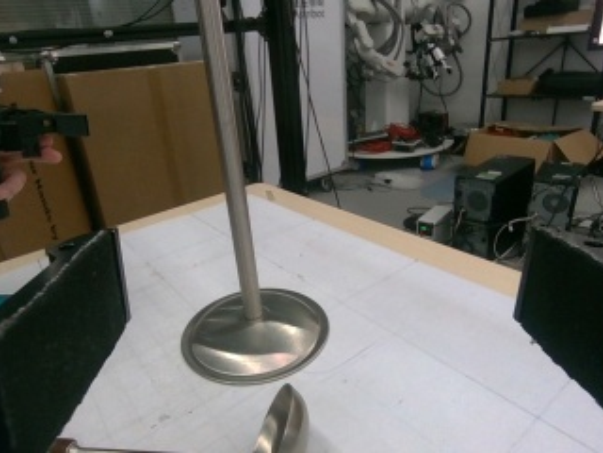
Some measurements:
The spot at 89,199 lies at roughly 1.76 m from the camera.
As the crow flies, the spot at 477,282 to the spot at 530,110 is 3.49 m.
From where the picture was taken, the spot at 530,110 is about 3.38 m away.
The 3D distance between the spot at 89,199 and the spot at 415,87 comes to 3.08 m.
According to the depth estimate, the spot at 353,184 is 2.97 m from the camera.
